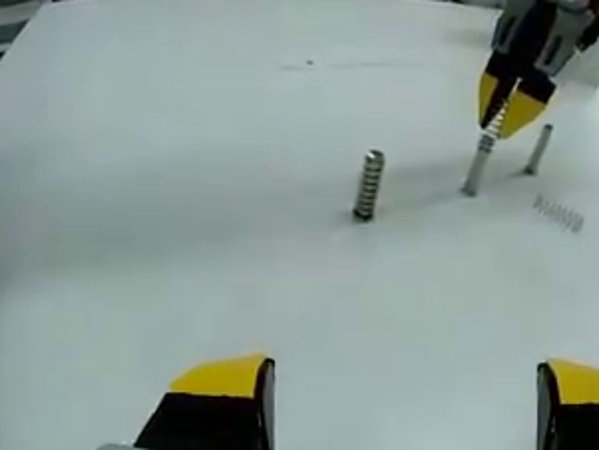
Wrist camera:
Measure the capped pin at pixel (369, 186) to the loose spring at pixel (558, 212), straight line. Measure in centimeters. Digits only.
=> 20.2
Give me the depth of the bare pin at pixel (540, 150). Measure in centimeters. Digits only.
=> 38.1
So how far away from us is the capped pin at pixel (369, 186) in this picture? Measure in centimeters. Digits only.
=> 30.2
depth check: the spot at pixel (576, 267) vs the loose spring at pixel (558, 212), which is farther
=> loose spring at pixel (558, 212)
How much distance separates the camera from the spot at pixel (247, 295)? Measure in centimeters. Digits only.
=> 26.2
